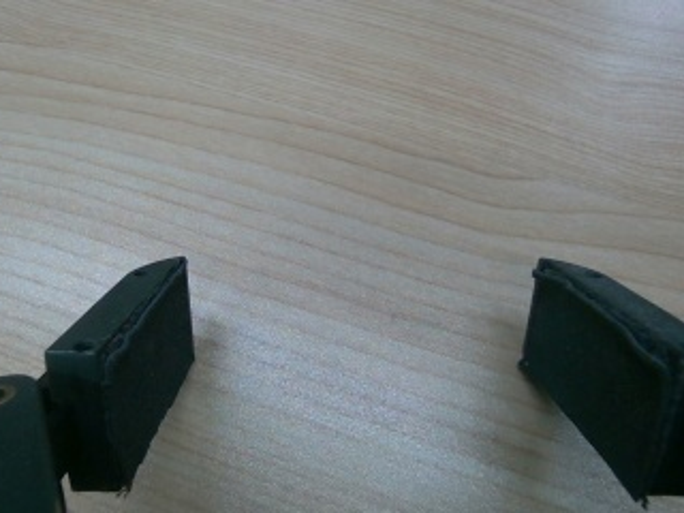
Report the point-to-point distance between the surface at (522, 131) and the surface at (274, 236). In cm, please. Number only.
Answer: 7.9
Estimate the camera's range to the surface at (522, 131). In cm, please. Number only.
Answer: 13.9
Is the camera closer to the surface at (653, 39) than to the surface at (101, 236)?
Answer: No.
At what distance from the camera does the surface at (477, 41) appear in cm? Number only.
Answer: 15.8
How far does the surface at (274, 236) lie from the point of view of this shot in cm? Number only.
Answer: 11.9
